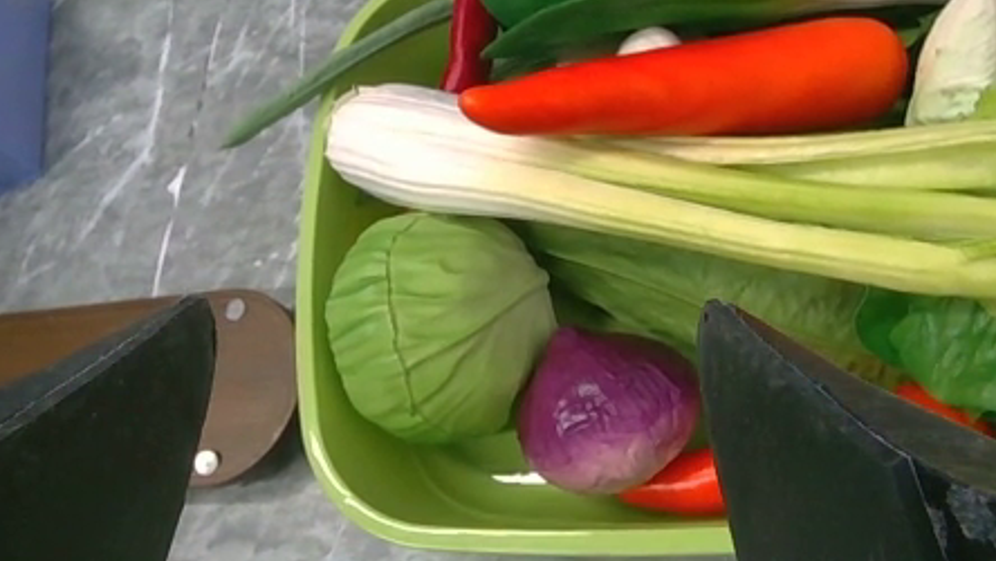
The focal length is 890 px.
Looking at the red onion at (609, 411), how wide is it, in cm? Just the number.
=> 6.2
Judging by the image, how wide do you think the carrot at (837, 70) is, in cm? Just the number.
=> 3.3
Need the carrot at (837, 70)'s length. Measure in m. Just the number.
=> 0.168
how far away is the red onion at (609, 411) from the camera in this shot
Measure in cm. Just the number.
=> 32.4
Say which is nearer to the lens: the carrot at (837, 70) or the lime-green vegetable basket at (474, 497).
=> carrot
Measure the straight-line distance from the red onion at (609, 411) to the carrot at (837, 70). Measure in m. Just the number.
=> 0.155
